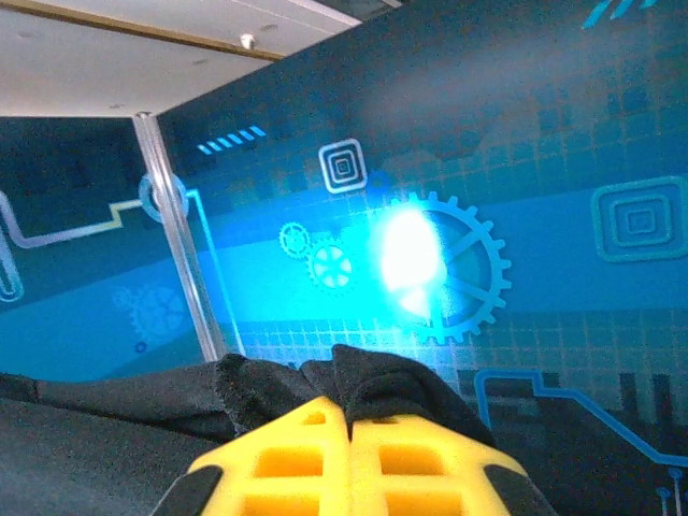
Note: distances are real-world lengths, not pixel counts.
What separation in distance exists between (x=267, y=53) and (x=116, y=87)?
0.947ft

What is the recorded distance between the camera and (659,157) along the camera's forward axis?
559 mm

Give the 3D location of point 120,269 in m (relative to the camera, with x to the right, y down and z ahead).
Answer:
(-0.494, 0.015, 0.920)

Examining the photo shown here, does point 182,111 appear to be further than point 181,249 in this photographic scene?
No

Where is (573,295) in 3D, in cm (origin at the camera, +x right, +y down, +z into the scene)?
(35.9, 5.2, 66.0)

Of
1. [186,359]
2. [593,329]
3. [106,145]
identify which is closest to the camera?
[593,329]

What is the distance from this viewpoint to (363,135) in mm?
758

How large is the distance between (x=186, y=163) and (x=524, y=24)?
75.0cm

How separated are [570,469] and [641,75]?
0.64 metres

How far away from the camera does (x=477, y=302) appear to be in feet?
2.43

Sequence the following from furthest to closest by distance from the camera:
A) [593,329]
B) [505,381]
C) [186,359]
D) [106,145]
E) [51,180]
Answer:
[186,359]
[106,145]
[51,180]
[505,381]
[593,329]

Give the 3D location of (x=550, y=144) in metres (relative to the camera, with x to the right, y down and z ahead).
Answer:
(0.304, -0.174, 0.619)

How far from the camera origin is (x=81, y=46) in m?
0.61

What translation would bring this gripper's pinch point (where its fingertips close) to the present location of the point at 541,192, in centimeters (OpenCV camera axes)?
(29.9, -14.1, 55.0)

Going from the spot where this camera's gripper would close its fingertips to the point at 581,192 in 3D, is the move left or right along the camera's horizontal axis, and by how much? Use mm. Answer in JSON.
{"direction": "right", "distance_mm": 346}

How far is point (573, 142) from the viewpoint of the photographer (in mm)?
603

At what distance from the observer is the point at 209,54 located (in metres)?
0.74

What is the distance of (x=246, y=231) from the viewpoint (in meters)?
0.96

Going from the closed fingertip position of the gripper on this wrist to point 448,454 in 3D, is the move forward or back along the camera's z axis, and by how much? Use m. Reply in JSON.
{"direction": "back", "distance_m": 0.027}

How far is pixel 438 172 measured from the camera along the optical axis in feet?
2.33

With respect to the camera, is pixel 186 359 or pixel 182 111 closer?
pixel 182 111

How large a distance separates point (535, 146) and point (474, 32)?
19.4 centimetres

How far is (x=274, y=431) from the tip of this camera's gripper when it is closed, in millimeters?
24

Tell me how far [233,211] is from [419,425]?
933 millimetres

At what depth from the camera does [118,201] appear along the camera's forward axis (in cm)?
92.2

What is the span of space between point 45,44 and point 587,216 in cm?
81.2

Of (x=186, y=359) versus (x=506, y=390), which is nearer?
(x=506, y=390)
